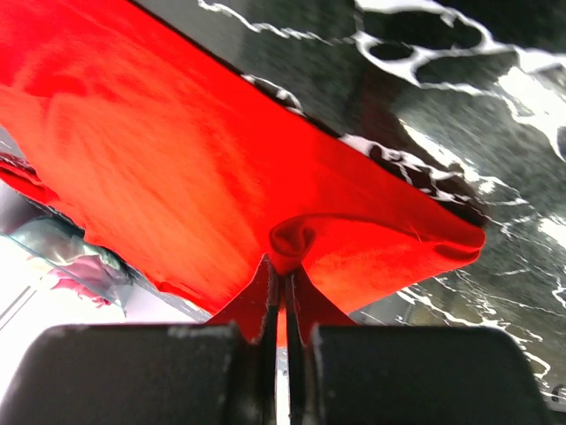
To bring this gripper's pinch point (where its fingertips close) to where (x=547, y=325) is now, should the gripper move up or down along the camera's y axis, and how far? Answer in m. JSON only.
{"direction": "down", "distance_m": 0.037}

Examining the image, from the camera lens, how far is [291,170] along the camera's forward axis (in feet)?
0.57

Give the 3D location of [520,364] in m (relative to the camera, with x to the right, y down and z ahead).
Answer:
(0.021, 0.014, 0.031)

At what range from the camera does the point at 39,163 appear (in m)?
0.38

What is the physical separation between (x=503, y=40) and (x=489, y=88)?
0.045 feet

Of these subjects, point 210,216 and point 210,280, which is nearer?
point 210,216

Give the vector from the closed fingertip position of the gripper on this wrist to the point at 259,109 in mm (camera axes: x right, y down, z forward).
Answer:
(-10, -66, 0)

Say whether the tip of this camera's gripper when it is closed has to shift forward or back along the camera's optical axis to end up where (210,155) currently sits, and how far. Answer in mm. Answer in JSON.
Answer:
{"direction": "forward", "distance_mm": 51}

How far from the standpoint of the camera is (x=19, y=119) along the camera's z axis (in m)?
0.30

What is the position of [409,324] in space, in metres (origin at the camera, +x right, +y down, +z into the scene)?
(0.093, 0.082, 0.261)

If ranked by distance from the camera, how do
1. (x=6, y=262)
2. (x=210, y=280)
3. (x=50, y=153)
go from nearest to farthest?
(x=50, y=153) < (x=210, y=280) < (x=6, y=262)

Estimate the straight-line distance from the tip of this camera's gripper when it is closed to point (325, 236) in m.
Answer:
0.05

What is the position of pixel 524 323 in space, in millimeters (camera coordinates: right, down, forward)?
(128, 58, 184)

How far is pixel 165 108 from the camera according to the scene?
18.4 cm

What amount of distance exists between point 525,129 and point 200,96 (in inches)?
5.13

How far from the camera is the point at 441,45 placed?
0.10m

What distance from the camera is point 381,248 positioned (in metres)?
0.18

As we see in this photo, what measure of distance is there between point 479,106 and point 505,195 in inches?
1.54

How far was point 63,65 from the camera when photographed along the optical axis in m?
0.20

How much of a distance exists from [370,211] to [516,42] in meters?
0.09

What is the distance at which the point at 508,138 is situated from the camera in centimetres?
10.7

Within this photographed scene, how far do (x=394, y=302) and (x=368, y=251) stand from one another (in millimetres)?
77

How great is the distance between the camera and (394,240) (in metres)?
0.17

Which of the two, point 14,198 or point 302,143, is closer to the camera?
point 302,143

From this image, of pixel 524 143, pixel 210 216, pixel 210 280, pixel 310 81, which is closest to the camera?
pixel 524 143

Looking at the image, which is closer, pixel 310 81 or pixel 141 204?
pixel 310 81

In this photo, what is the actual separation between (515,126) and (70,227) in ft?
2.54
